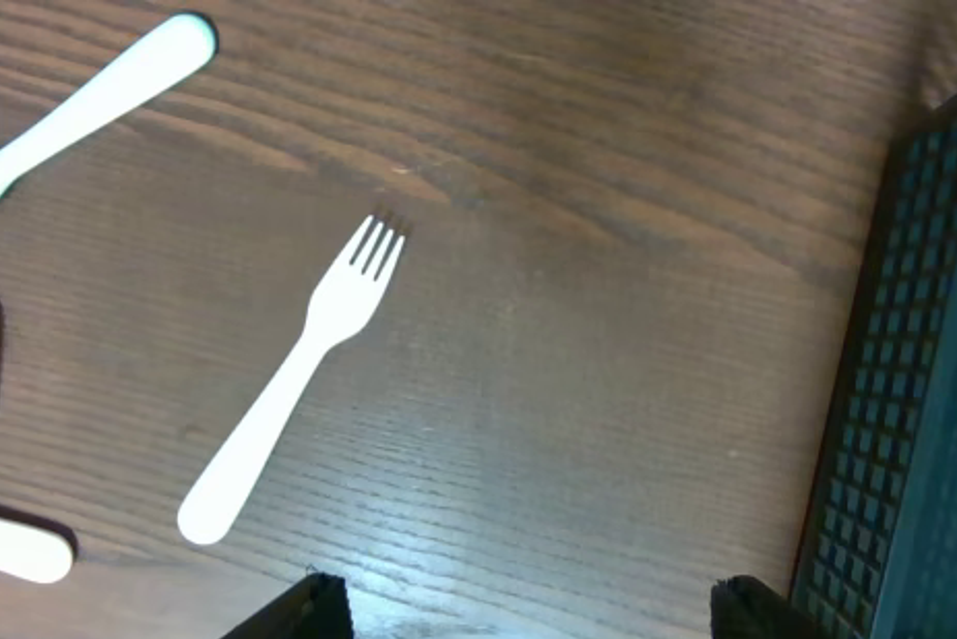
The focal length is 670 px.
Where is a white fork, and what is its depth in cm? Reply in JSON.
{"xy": [348, 292], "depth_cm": 29.1}
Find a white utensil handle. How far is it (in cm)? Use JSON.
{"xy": [220, 493], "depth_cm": 29.4}
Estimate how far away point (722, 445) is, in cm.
30.6
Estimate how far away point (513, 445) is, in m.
0.302
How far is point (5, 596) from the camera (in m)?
0.294
